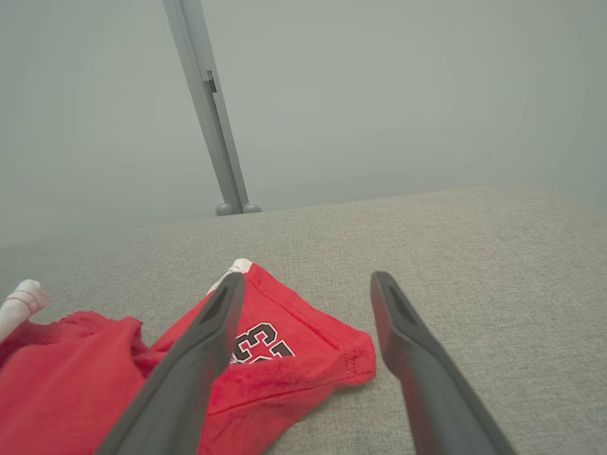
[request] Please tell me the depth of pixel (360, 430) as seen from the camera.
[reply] 15.3cm
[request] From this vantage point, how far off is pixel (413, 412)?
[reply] 6.7cm
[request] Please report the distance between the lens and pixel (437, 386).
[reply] 6.4cm
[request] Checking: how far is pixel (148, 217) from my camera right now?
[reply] 73.5cm
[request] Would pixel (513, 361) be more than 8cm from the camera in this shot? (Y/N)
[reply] Y
